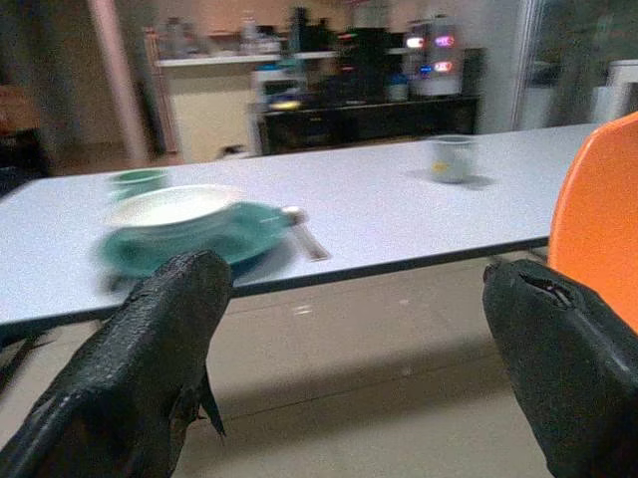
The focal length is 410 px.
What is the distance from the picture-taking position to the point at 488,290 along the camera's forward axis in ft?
0.318

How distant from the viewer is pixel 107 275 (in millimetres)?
472

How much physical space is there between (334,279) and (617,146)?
317 millimetres

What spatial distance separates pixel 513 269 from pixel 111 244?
492 millimetres

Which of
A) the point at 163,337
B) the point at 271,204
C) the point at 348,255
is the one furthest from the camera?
the point at 271,204

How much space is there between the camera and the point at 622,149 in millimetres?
188

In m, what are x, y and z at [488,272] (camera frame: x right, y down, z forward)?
(0.041, 0.008, 0.100)

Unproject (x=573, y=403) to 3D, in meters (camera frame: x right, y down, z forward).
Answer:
(0.043, 0.028, 0.068)

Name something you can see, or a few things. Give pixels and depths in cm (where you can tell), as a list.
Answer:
- teal plate [190,245]
- small teal cup [138,181]: 56.3 cm
- spoon [302,230]: 56.3 cm
- dark cabinet [375,121]
- grey mug [451,157]: 74.6 cm
- orange bowl [596,224]

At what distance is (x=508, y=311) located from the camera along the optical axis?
0.087 meters

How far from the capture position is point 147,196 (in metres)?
0.521

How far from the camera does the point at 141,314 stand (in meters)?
0.067

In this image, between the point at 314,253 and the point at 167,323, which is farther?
the point at 314,253

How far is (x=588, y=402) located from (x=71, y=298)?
1.570 feet

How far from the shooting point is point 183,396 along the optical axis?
7.0cm

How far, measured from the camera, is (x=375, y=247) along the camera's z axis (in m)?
0.492

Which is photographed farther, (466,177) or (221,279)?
(466,177)

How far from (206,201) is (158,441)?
490 millimetres
